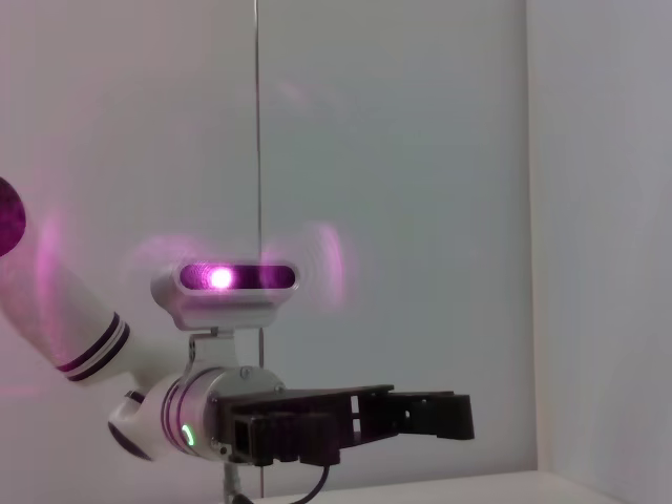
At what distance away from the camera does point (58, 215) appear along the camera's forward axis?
2.407ft

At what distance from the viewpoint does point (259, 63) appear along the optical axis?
808mm

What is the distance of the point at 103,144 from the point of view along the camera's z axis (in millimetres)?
752

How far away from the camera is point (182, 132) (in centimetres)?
77.8

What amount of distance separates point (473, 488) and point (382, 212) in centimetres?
38.6

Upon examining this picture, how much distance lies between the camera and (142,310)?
758mm

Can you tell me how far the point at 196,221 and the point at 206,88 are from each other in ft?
0.54

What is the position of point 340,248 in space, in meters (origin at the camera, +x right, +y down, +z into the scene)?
(-0.003, -0.007, 0.838)

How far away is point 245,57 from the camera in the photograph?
0.80 meters

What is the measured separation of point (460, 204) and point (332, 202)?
19.0 cm

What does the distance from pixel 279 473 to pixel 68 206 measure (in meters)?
0.41

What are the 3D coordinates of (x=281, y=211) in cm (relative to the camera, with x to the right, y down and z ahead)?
(-7.8, -5.4, 81.3)

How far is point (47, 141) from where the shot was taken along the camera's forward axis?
0.73 metres

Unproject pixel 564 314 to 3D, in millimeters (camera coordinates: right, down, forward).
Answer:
(308, 85, 891)

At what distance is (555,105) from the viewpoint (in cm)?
90.0

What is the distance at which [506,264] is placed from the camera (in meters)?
0.92

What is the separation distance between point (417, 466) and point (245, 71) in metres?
0.57

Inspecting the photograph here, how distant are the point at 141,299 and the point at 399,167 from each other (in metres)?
0.38
